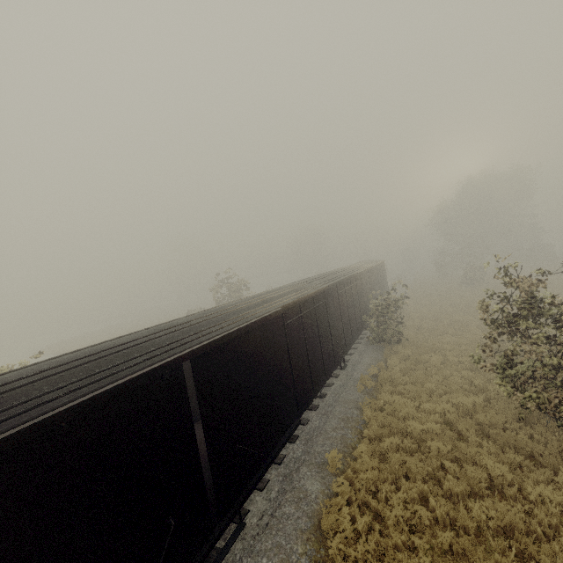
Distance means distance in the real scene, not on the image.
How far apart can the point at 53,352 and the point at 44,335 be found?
31.4 meters

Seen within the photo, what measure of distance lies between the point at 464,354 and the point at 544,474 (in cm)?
821

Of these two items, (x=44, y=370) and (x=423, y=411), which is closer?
(x=44, y=370)

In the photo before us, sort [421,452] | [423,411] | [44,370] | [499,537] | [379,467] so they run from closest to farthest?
[44,370] → [499,537] → [379,467] → [421,452] → [423,411]

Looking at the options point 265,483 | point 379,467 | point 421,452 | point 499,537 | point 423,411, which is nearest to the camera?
point 499,537

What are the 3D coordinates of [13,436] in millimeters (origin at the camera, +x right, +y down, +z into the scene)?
(-2842, 1647, 2986)

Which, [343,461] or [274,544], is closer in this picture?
[274,544]

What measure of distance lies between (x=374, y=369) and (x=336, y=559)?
8.77 metres

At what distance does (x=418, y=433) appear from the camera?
9.97 metres

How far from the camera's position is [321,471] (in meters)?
8.37

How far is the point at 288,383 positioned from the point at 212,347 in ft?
12.2

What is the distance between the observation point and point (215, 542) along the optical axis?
525cm

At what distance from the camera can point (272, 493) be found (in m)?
7.67

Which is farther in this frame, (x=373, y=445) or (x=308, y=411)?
(x=308, y=411)

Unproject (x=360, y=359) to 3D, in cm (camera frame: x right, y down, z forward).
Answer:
(458, 453, 1638)

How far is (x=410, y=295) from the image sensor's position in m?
34.0

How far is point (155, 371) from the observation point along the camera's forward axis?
14.9 feet

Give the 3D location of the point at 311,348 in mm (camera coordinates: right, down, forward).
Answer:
(1125, 2495, 10438)

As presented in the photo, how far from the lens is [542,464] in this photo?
25.7ft
